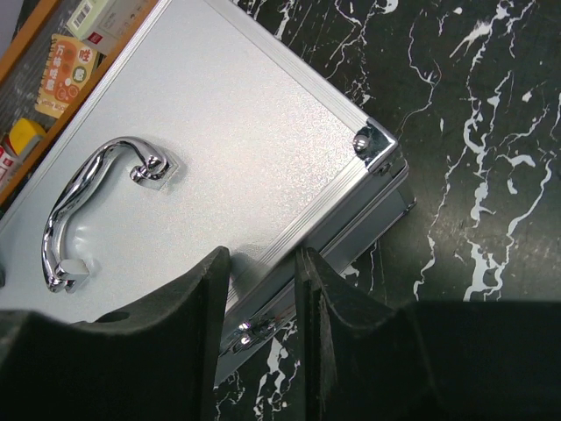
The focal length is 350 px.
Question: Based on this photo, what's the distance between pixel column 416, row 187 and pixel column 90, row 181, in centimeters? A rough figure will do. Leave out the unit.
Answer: 23

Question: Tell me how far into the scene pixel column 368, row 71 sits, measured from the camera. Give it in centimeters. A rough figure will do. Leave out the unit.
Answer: 30

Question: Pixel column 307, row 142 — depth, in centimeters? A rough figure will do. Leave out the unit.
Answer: 14

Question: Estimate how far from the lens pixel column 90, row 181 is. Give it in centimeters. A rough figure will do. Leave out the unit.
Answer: 18

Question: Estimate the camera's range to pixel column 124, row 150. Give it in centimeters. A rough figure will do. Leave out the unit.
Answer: 18

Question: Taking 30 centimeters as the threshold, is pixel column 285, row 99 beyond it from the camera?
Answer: No

